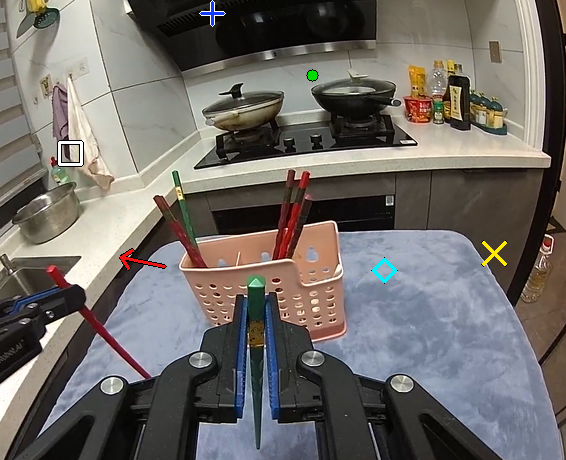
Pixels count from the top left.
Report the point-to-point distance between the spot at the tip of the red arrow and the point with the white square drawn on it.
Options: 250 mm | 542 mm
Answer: 542 mm
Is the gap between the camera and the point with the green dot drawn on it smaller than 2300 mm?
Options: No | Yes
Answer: Yes
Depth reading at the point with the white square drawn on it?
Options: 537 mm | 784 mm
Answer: 784 mm
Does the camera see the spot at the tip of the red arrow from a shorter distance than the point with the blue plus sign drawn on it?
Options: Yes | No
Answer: Yes
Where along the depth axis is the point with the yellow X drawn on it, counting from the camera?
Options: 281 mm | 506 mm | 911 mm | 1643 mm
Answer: 911 mm
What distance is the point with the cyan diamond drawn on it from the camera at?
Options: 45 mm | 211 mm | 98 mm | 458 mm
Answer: 458 mm
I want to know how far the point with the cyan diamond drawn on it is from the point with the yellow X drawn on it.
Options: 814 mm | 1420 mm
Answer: 814 mm
